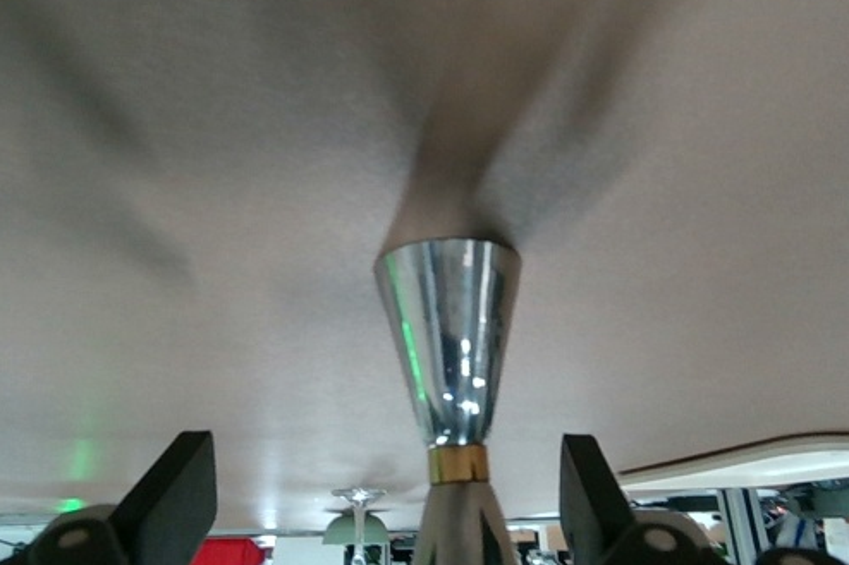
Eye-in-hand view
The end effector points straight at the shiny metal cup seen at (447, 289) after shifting 2cm to the right and 5cm up.
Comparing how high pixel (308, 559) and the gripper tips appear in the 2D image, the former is lower.
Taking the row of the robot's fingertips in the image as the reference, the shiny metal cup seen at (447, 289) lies above it.
